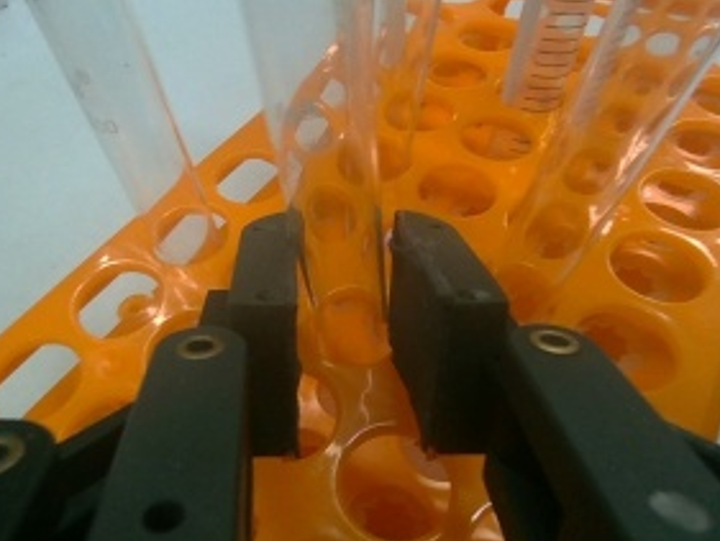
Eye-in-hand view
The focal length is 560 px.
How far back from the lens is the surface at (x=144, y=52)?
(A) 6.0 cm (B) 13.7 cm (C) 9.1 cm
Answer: (C)
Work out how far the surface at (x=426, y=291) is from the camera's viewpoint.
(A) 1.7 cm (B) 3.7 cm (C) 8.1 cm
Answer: (C)
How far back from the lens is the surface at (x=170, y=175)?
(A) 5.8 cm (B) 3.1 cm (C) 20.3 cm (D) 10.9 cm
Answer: (D)
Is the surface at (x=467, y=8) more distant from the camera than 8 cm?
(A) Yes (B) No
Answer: (A)
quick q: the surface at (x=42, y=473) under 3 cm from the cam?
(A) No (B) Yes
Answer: (A)
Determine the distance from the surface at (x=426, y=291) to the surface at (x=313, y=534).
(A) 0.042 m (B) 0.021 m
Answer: (A)
